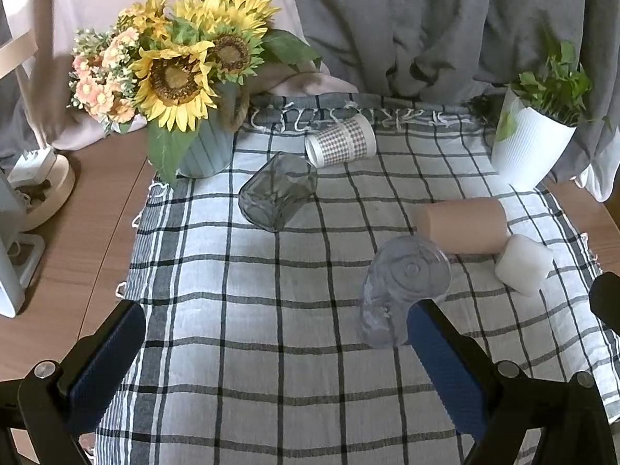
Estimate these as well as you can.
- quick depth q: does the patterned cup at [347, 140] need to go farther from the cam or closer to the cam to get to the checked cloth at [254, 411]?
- closer
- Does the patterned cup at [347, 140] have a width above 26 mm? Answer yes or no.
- yes
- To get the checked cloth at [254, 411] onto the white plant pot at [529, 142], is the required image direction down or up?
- up
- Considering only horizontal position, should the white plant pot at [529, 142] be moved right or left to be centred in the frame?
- left
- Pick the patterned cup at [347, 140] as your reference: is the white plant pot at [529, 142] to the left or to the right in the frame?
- right
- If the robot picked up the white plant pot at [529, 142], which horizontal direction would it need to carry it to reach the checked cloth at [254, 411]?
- left
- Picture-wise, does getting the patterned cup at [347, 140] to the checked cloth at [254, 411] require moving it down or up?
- down
